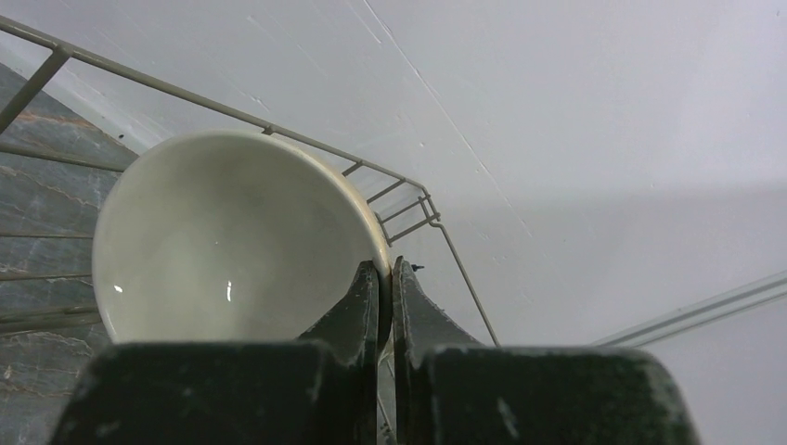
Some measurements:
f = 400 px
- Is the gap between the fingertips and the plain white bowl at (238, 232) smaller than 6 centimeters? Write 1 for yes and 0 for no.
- 0
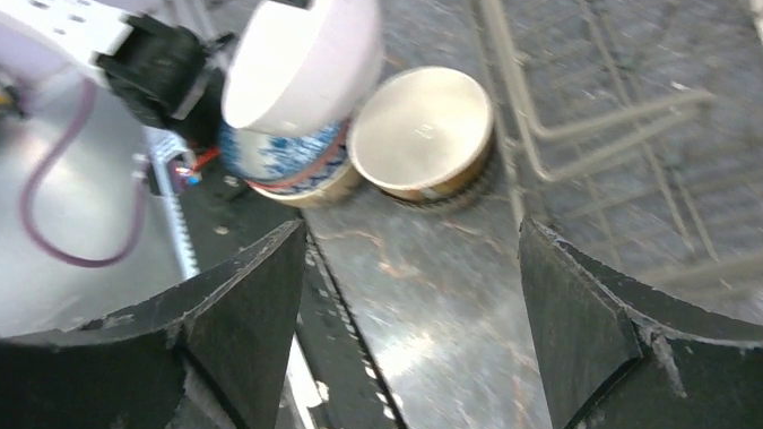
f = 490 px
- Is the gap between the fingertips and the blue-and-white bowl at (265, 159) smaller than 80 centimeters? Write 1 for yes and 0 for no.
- 1
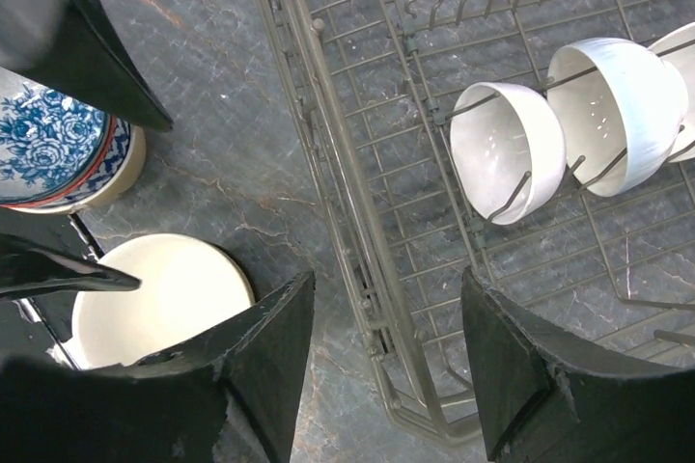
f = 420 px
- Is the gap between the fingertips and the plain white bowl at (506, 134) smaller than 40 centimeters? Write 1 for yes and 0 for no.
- 1
